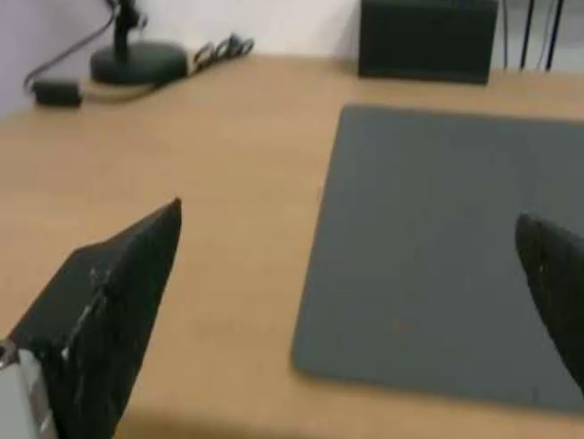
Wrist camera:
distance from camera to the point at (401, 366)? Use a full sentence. The range from the camera to the point at (401, 366) is 23.2 cm.
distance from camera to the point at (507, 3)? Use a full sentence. The range from the camera to the point at (507, 3) is 268.8 cm.
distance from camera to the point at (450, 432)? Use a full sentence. The range from the camera to the point at (450, 432) is 20.5 cm.
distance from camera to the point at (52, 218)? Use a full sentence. The range from the camera to the point at (52, 218) is 36.4 cm.
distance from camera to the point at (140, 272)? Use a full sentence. The range from the camera to the point at (140, 272) is 10.4 cm.
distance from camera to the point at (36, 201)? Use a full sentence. The range from the camera to the point at (36, 201) is 38.6 cm.
